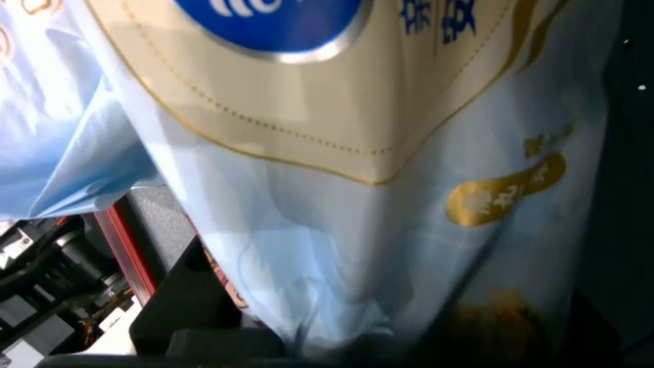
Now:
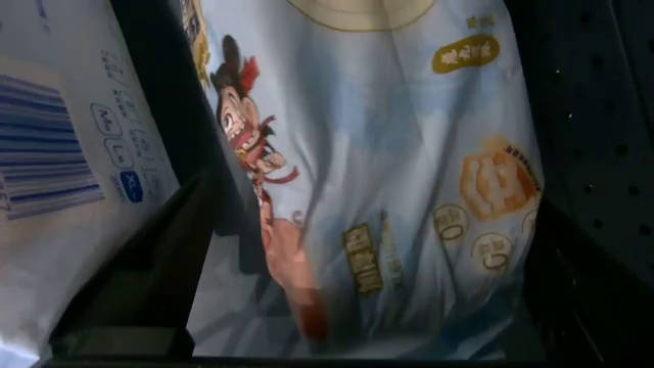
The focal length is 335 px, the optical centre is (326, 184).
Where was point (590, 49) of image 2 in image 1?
out of view
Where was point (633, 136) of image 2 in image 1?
out of view
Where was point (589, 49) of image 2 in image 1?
out of view
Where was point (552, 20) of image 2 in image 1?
out of view
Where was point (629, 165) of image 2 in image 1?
out of view
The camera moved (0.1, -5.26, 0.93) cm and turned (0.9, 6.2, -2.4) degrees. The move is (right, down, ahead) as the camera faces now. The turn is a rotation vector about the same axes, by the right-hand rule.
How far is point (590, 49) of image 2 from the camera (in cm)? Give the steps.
Same point in image 1: out of view, so can't triangulate
Estimated depth ≈ 17.5 cm
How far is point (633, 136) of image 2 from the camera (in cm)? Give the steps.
Same point in image 1: out of view, so can't triangulate
Estimated depth ≈ 17.5 cm
